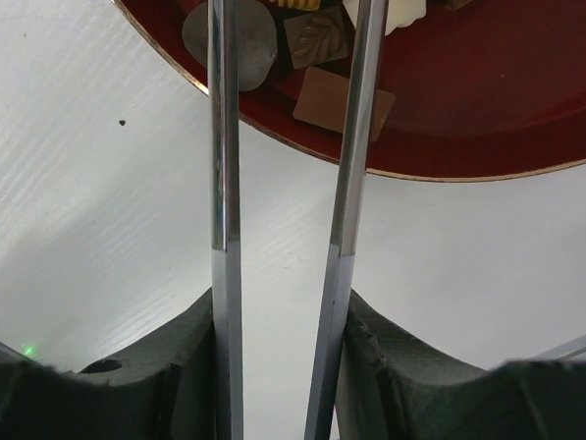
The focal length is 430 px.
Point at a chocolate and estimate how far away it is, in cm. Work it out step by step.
Pixel: (313, 29)
Edge pixels: (287, 44), (344, 31)
Span in the image = sqrt((344 - 287)^2 + (44 - 31)^2) = 58 px
Real span: about 2.0 cm
Depth = focal length * real span / span in the image = 430 * 2.0 / 58 = 14.8 cm
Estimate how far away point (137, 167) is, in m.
0.21
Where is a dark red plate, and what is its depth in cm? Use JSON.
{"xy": [536, 83], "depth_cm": 17.3}
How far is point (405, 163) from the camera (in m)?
0.18
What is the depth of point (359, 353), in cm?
8.3
